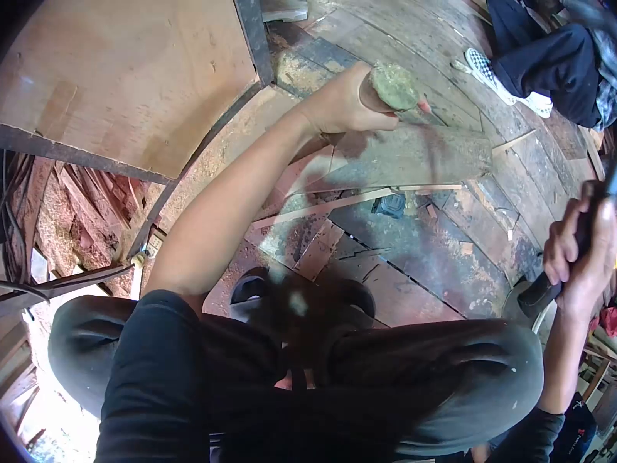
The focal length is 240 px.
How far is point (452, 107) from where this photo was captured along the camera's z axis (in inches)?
21.19

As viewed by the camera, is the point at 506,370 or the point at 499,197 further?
the point at 499,197

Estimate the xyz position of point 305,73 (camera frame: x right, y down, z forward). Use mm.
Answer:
(-13, -405, 511)

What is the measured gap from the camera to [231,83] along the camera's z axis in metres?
0.383

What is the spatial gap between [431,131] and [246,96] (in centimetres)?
42.2

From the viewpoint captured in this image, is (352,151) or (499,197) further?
(499,197)

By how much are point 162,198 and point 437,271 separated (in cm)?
70.3

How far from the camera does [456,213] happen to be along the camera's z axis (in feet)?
1.810

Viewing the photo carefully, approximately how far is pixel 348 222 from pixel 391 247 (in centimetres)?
12.4

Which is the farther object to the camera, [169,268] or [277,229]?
[277,229]

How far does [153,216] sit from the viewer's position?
17.99 inches

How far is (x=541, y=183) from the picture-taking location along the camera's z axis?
0.564 m

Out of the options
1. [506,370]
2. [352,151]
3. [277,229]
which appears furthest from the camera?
[277,229]

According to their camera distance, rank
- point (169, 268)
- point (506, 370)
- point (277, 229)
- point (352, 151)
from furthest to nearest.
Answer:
point (277, 229), point (352, 151), point (169, 268), point (506, 370)

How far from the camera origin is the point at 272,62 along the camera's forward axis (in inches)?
20.08

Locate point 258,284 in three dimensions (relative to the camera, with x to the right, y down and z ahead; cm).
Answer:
(-11.4, 11.9, 52.4)

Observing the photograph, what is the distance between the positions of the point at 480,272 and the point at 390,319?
32.3cm

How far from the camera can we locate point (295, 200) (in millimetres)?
533

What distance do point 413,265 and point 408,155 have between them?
278 millimetres

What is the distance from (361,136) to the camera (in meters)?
0.449

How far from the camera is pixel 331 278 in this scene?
555mm

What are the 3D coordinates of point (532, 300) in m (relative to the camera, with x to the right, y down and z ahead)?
(0.234, 0.071, 0.157)

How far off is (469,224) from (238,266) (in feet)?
2.054
